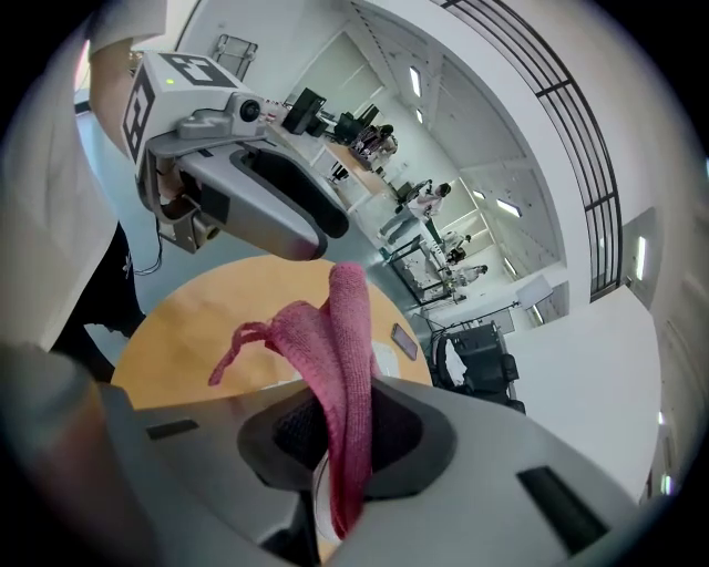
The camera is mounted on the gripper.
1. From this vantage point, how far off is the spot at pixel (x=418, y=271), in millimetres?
2702 mm
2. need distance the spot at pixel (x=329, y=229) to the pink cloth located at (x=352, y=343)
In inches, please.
3.5 in
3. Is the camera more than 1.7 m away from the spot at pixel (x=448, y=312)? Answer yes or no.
yes
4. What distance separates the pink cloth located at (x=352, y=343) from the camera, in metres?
0.096 m
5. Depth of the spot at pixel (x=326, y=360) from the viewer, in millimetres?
90 mm
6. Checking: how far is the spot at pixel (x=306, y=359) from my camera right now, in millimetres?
87 mm
